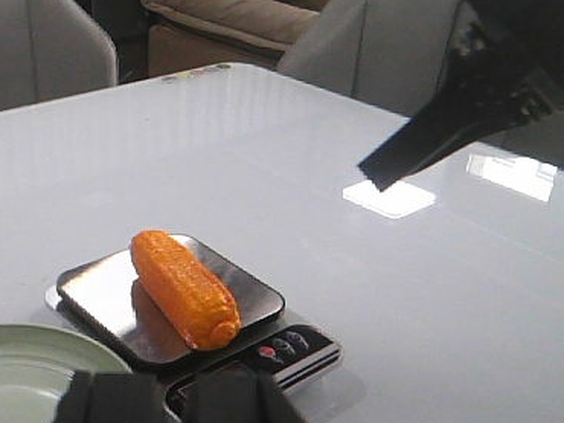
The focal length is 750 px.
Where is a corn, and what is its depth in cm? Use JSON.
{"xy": [192, 297], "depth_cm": 50.5}
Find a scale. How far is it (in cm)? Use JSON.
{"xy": [104, 300], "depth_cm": 56.4}
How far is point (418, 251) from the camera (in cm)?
71.6
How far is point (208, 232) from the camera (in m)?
0.74
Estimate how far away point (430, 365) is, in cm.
56.6
